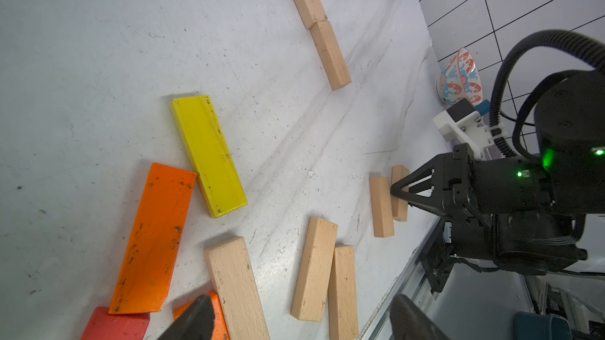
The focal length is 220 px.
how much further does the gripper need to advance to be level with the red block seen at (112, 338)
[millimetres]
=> About 14 mm along the axis.
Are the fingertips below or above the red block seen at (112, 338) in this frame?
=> In the frame, the fingertips are above the red block seen at (112, 338).
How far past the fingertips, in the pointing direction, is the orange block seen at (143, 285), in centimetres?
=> Roughly 3.4 cm.
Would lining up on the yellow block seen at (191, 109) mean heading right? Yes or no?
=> No
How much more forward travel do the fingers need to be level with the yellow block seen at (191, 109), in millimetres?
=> 112 mm forward.
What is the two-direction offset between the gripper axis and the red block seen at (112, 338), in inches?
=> It's 4.2 in left and 1.8 in down.
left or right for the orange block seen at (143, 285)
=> Left, judging by the image.
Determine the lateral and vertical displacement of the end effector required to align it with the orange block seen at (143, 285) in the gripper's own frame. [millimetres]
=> Move 96 mm left and 32 mm down.
